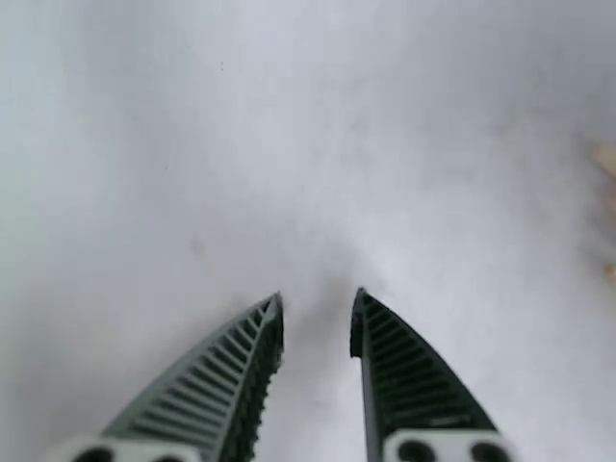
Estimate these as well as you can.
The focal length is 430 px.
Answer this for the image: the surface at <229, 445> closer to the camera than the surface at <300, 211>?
Yes.

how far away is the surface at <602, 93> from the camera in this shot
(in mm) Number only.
129

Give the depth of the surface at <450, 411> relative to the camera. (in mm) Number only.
82

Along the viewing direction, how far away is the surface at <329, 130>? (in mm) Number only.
146

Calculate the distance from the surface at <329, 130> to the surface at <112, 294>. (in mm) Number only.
101

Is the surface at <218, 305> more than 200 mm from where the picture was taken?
No.

